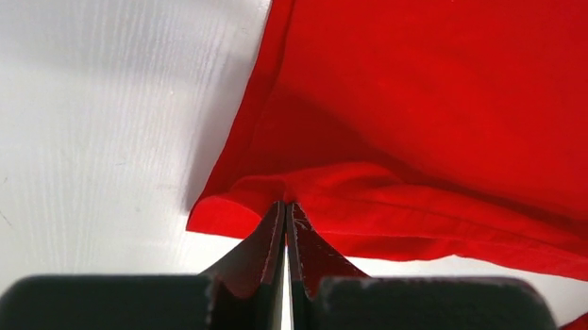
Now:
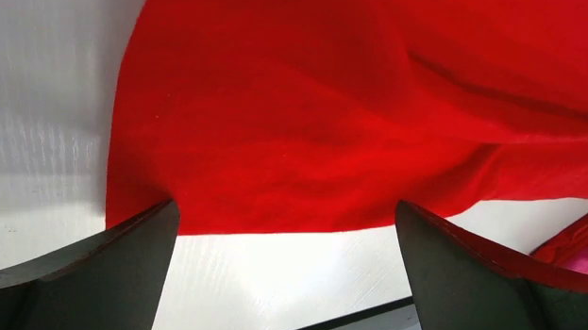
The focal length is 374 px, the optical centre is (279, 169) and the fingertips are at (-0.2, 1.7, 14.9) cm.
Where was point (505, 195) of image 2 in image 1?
[478, 256]
